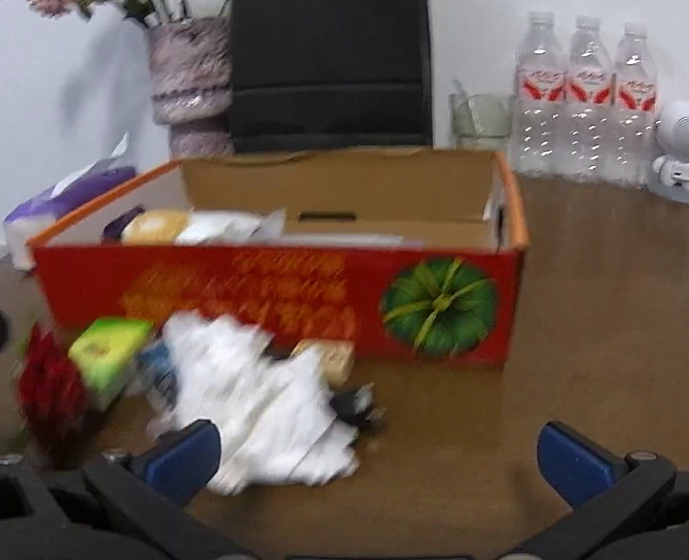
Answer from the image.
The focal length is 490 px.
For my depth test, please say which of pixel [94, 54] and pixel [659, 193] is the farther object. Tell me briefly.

My answer is pixel [94, 54].

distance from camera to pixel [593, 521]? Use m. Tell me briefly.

It's roughly 0.061 meters from the lens.

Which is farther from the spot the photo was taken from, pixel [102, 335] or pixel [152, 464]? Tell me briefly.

Pixel [102, 335] is farther.

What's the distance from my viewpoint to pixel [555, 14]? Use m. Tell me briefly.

I'd estimate 0.534 meters.

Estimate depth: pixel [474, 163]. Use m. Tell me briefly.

It's 0.420 meters away.

